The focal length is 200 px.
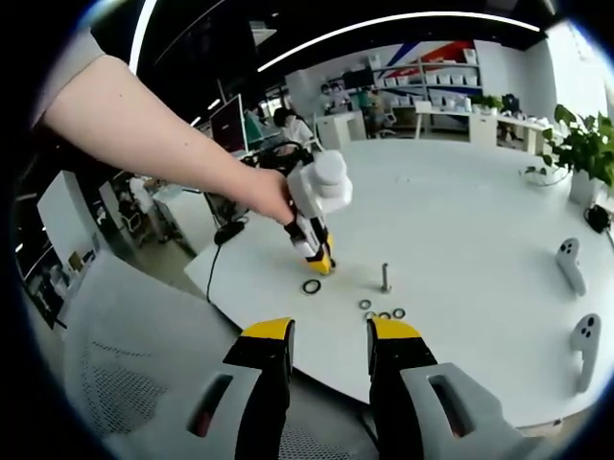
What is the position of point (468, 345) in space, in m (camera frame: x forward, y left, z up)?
(0.185, -0.193, -0.153)

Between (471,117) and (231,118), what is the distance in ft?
9.026

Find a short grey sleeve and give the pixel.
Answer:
(67, 67)

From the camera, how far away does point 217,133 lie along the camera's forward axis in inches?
31.60

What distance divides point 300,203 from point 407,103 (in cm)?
537.6

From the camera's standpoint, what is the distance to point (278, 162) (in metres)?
2.589

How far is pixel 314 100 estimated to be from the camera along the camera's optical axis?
14.468ft

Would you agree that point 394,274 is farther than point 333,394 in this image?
Yes

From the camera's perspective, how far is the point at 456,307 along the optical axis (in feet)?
0.784

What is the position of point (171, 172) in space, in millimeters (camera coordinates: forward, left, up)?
(166, 162, 62)

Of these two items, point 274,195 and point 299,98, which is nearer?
point 274,195

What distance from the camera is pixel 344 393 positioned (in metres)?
0.190

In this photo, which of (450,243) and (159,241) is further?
(159,241)

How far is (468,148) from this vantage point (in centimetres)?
75.3

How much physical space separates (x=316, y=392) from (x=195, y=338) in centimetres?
21.8

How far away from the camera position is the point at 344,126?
3.423m

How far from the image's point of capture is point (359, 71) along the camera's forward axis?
3.004 metres

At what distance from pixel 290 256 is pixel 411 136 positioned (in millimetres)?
4399
